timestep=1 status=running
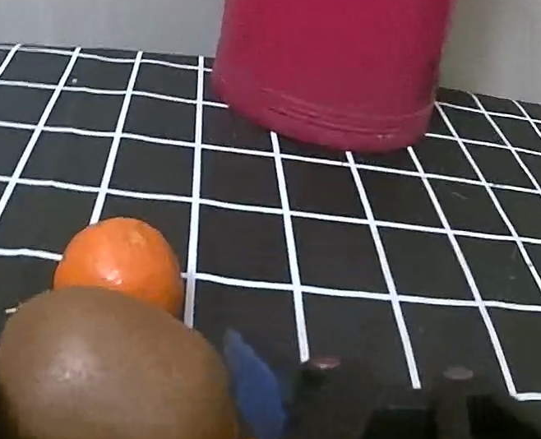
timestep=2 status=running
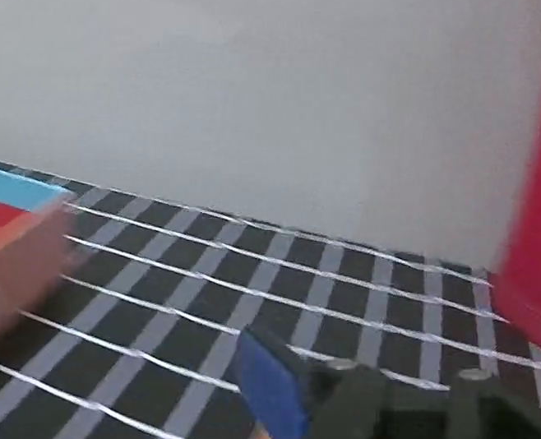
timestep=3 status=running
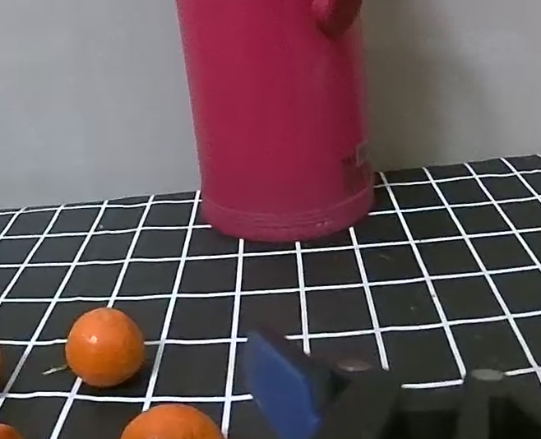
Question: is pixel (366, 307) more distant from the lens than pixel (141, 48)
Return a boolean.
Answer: false

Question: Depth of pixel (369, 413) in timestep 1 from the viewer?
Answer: Pixel (369, 413) in timestep 1 sits 8.4 cm from the camera.

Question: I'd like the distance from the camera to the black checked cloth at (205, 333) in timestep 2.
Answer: In camera coordinates, the black checked cloth at (205, 333) in timestep 2 has a depth of 34.1 cm.

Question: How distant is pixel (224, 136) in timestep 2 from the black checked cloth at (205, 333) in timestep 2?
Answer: Between the black checked cloth at (205, 333) in timestep 2 and pixel (224, 136) in timestep 2, the distance is 21.1 cm.

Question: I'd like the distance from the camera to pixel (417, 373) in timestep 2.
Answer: Relative to the camera, pixel (417, 373) in timestep 2 sits at a depth of 33.7 cm.

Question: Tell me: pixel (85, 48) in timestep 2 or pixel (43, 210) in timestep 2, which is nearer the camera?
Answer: Of pixel (85, 48) in timestep 2 and pixel (43, 210) in timestep 2, nearest the camera position is pixel (43, 210) in timestep 2.

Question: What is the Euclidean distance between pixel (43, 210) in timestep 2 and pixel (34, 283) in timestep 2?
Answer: Going straight from pixel (43, 210) in timestep 2 to pixel (34, 283) in timestep 2 covers 4.2 cm.

